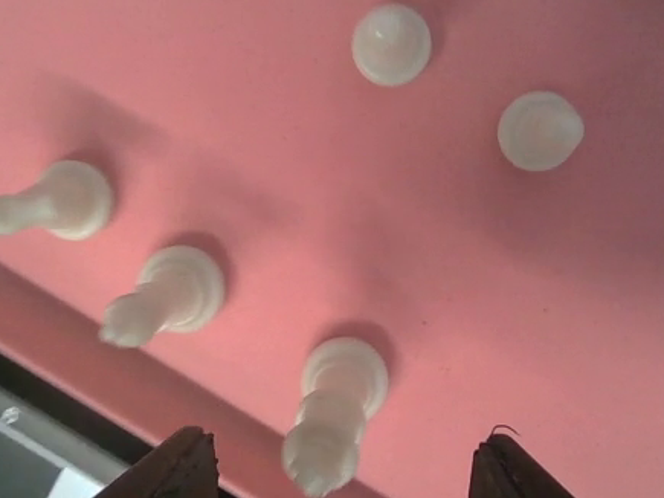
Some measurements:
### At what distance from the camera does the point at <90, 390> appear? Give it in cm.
I'd estimate 13.4 cm.

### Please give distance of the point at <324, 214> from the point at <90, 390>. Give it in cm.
roughly 6.6 cm

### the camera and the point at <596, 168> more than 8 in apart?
Nope.

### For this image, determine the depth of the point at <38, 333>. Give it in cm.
I'd say 13.8 cm.

